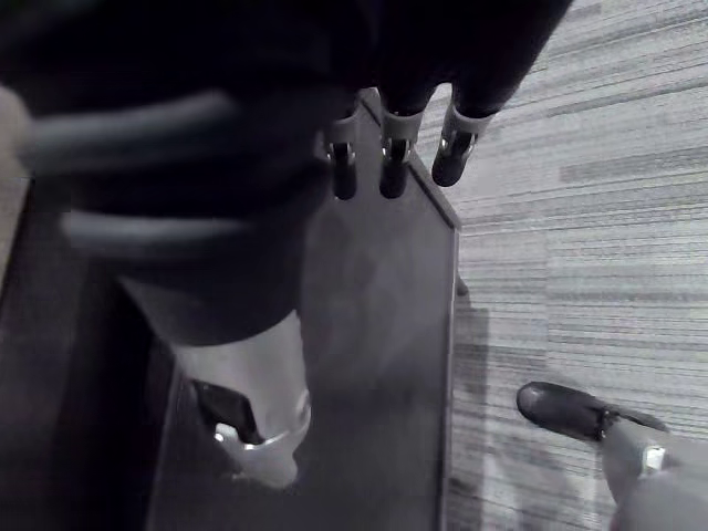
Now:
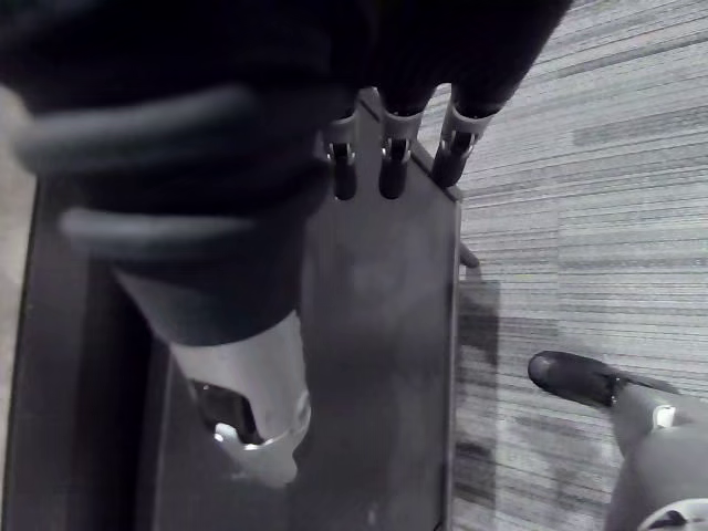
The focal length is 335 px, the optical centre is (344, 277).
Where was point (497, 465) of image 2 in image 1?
[483, 501]
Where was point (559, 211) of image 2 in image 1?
[546, 243]
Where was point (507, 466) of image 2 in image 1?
[493, 502]
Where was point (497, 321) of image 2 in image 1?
[485, 350]
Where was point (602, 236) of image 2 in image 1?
[588, 269]
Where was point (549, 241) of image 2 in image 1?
[537, 272]
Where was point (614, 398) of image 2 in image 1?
[603, 433]
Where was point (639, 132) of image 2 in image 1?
[623, 171]
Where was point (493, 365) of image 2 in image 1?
[482, 395]
